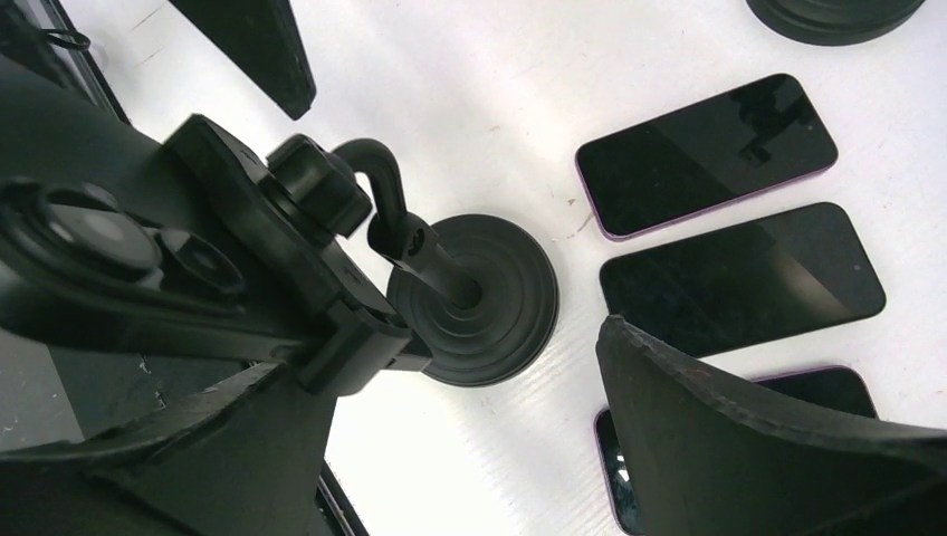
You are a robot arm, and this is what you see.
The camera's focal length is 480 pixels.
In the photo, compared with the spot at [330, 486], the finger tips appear higher.
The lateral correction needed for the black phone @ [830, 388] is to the right.
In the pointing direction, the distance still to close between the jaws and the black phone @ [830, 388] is 0.04 meters.
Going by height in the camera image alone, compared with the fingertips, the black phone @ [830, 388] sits lower.
